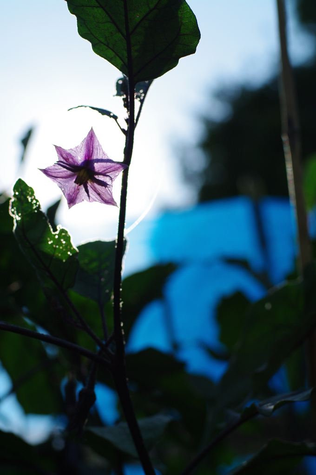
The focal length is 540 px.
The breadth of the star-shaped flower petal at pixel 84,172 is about 3.9 centimeters.
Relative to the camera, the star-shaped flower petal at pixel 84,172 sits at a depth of 28.3 centimeters.
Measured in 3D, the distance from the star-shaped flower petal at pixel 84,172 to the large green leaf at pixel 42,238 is 5.1 centimeters.
